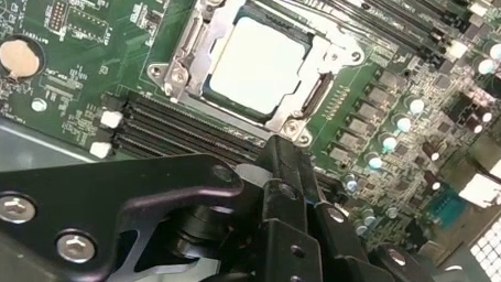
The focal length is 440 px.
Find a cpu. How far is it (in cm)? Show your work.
Location: (258, 68)
Edges: (238, 104), (277, 31)
Size in pixels = √((277 − 238)² + (104 − 31)²) = 83 px
Real size ≈ 4.4 cm
Depth = focal length × real size / size in pixels = 440 × 4.4 / 83 = 23.3 cm
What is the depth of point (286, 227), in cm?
9.9
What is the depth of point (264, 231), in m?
0.097
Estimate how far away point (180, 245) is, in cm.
10.9
